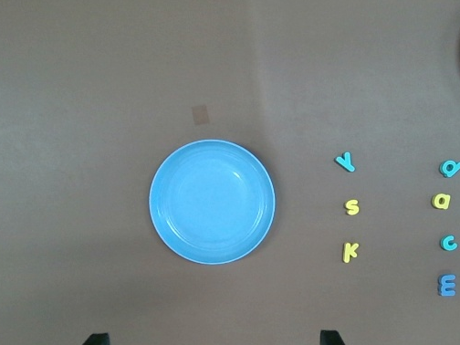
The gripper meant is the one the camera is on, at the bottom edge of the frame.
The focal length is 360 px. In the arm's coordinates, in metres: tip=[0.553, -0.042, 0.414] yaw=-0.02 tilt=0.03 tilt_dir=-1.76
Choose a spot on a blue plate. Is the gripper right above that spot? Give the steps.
Blue plate: pixel (212, 202)
Where the gripper would land: (234, 214)
Offset right in the picture ≈ -0.035 m
Offset up in the picture ≈ 0.020 m
Picture right, in the arm's axes = (cos(yaw), sin(yaw)) = (cos(-0.02), sin(-0.02)) = (1.000, -0.020)
Picture up, in the arm's axes = (-sin(yaw), cos(yaw)) = (0.020, 1.000)
Move = offset right × picture right + offset up × picture up = -0.035 × (1.000, -0.020) + 0.020 × (0.020, 1.000) = (-0.035, 0.021) m
Target = tip + move = (0.553, -0.042) + (-0.035, 0.021) = (0.518, -0.021) m
Distance to move = √((-0.035)² + 0.021²) = 0.041 m
Lined up (within 0.02 m)? 0.041 ≥ 0.02, so no
